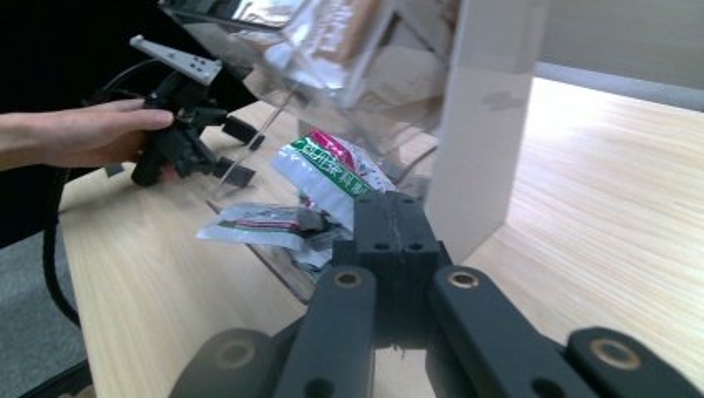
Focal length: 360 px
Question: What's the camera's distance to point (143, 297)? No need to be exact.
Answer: That's 30 cm.

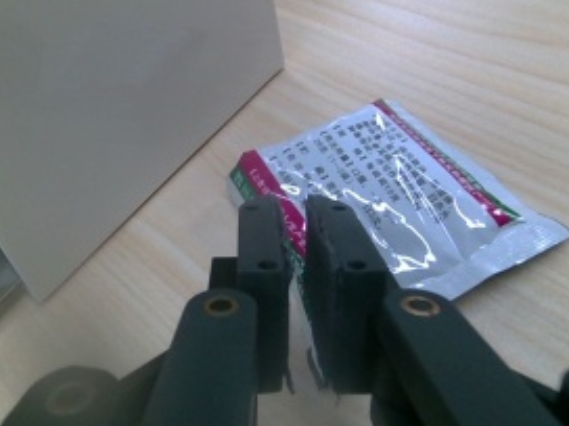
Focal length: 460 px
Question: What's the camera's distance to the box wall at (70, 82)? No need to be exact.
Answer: That's 11 cm.

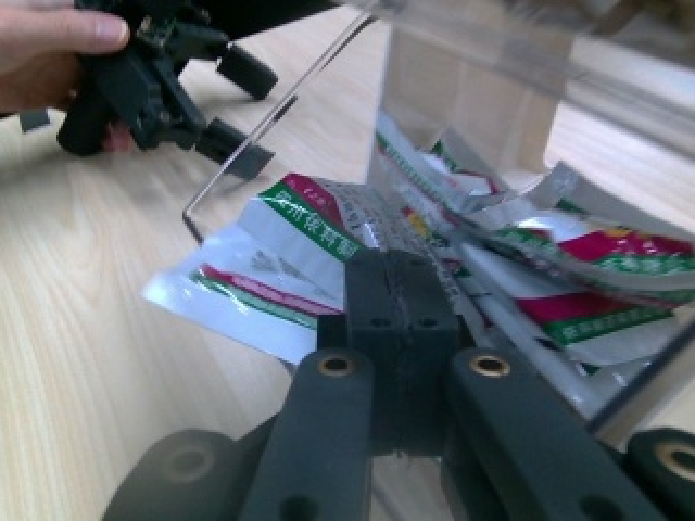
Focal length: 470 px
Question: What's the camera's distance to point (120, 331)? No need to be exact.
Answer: That's 22 cm.

